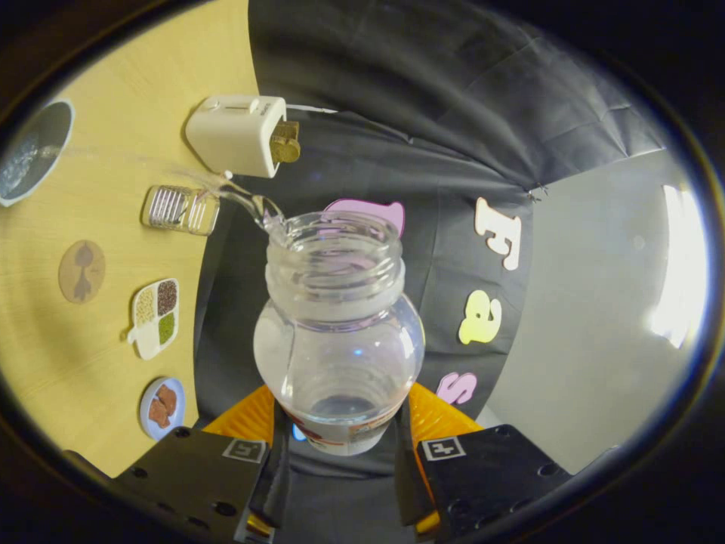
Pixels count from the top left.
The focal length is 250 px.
Q: Let me know the depth of the spot at pixel 272,379.
Options: 7.8 centimeters | 5.5 centimeters | 11.0 centimeters
A: 7.8 centimeters
Q: Find the depth of the spot at pixel 532,403.
Options: 67.8 centimeters | 23.3 centimeters | 39.8 centimeters | 115.6 centimeters
A: 115.6 centimeters
Q: Estimate the camera's range to the spot at pixel 522,394.
Options: 114.3 centimeters | 219.2 centimeters
A: 114.3 centimeters
Q: So which is further, the spot at pixel 446,270 or the spot at pixel 370,335?
Options: the spot at pixel 370,335 | the spot at pixel 446,270
A: the spot at pixel 446,270
